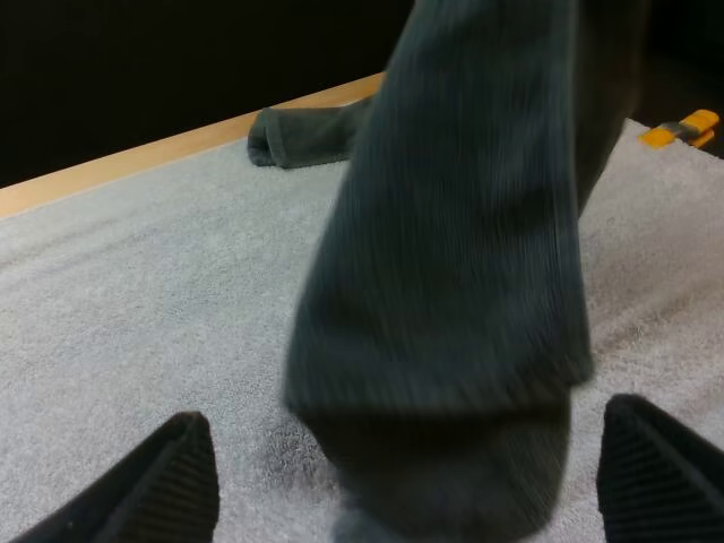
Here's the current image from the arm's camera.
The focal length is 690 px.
Operator: Find the depth of the spot at (622, 291). Give it in m. No need to be exact. Tell me briefly.
Robot: About 0.55 m from the camera.
Operator: Is the spot at (204, 368) nearer the camera than the spot at (634, 270), or is it the reverse? Tell me briefly.
Robot: Looks like the spot at (204, 368).
Operator: Which is further off, the spot at (213, 352) or the spot at (87, 120)? Tell me briefly.
Robot: Probably the spot at (87, 120).
